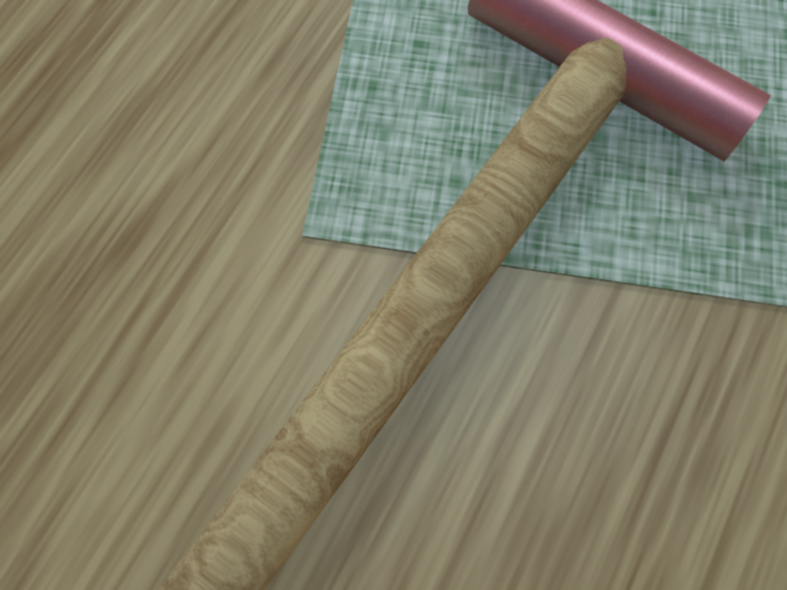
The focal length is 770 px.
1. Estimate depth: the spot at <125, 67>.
30.0 cm
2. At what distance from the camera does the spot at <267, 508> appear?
21.7 cm
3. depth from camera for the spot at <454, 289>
24.2 cm
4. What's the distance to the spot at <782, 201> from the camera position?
27.8 cm
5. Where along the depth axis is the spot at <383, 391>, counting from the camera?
23.1 cm
